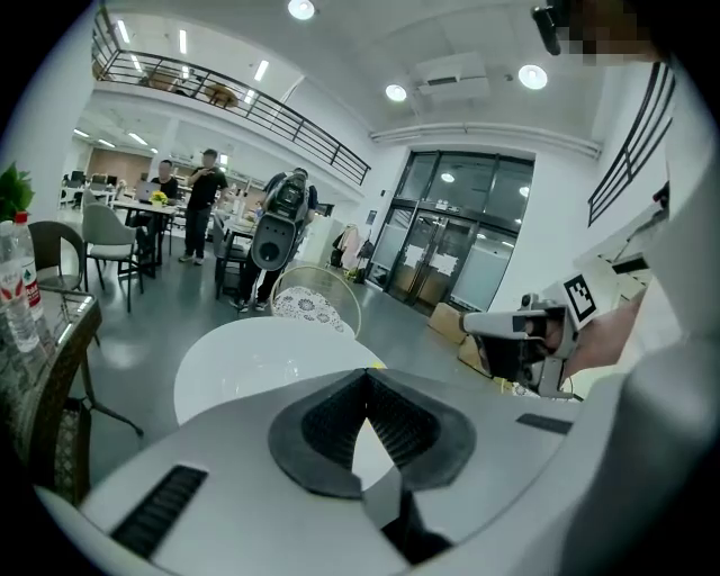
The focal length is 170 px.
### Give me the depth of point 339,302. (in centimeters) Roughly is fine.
287 cm

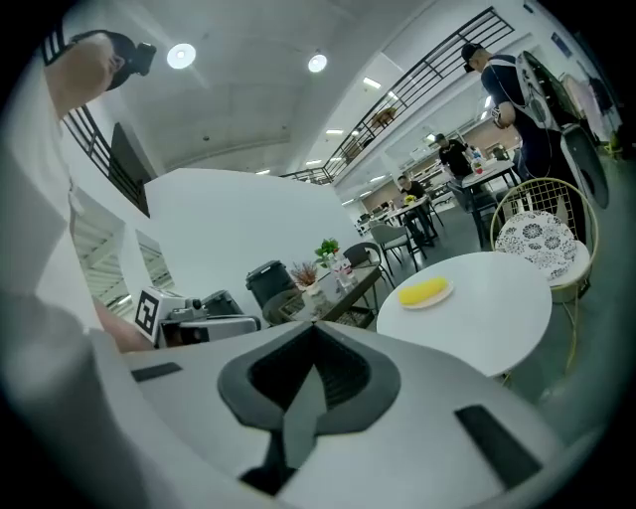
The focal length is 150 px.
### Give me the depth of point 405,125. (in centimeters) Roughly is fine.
286 cm

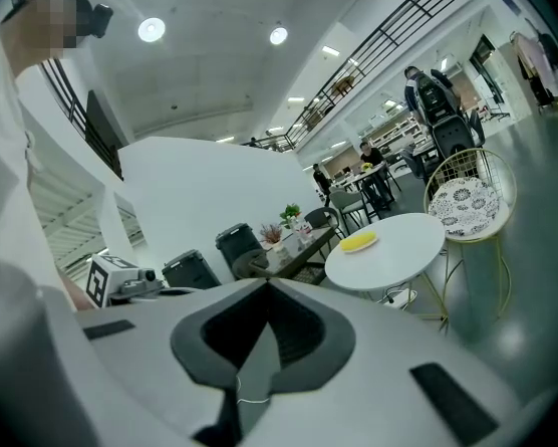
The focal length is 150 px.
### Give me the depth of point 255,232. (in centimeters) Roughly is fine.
288 cm

